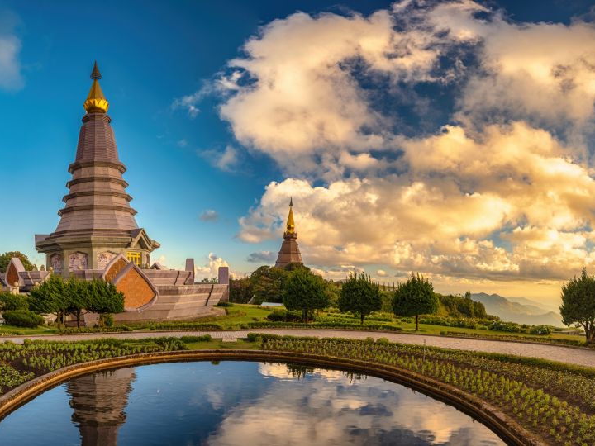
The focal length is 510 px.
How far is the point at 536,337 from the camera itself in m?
39.7

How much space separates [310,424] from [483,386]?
831 cm

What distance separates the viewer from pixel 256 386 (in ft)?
71.4

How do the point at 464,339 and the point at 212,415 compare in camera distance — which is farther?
the point at 464,339

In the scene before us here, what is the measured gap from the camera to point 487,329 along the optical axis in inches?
1830

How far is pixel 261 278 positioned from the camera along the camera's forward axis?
76.8 meters

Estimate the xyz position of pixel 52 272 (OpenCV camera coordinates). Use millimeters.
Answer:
(-24480, 4934, 48493)

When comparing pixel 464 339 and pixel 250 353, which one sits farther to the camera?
pixel 464 339

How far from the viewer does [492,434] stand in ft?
56.8

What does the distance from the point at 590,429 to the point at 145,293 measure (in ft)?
109

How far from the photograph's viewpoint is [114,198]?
51.8 metres

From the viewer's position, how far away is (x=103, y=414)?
1720cm

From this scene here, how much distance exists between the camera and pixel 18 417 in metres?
16.5

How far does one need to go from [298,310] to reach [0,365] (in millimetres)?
31352

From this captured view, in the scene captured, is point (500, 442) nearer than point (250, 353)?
Yes

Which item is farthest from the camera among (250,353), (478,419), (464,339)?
(464,339)

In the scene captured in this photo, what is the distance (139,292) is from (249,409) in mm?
25843

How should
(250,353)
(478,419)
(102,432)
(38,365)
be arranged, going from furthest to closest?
(250,353), (38,365), (478,419), (102,432)

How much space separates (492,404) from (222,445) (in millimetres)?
10372

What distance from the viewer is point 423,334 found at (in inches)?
1542

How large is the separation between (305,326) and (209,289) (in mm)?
12353

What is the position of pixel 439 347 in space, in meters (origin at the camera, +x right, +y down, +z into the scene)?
(8.31, 7.42, 31.39)

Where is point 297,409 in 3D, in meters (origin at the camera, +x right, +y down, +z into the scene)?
(-0.06, 6.79, 18.63)
